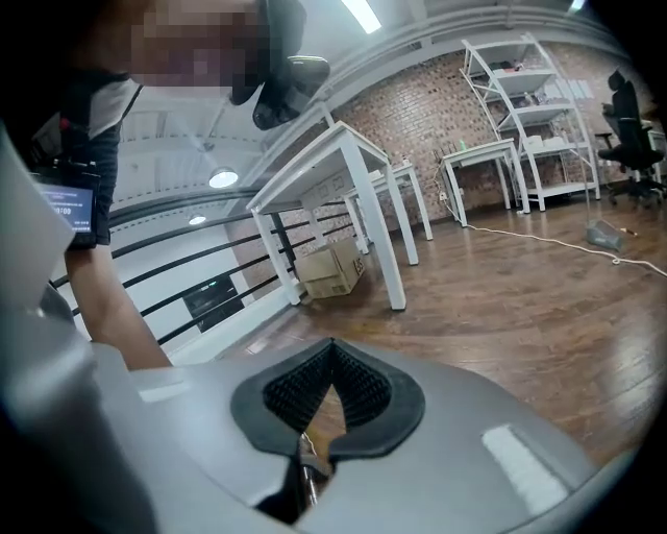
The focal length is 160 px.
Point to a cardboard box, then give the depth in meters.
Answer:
(330, 269), 0.877 meters

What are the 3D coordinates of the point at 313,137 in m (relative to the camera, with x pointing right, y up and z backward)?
(-0.378, 2.185, -2.272)

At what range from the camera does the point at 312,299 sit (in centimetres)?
103.2

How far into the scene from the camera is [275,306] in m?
1.04

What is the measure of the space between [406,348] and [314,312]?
55.3 cm

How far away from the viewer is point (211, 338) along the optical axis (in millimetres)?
703

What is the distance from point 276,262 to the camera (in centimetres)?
98.2

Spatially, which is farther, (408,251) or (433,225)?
(433,225)

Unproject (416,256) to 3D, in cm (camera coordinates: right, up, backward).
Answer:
(52.0, 5.3, -94.7)

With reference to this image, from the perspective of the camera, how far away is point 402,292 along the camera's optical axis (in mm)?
586

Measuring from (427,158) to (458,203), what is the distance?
0.85 metres

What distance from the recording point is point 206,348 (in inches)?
26.20

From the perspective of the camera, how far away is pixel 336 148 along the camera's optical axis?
19.65 inches

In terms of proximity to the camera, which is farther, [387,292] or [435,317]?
[387,292]

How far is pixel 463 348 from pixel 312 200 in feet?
3.69

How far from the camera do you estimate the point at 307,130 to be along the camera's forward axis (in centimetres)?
226.2

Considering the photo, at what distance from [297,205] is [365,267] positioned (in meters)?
0.75

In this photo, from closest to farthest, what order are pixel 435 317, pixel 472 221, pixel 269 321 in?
1. pixel 435 317
2. pixel 269 321
3. pixel 472 221

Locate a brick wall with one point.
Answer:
(438, 110)
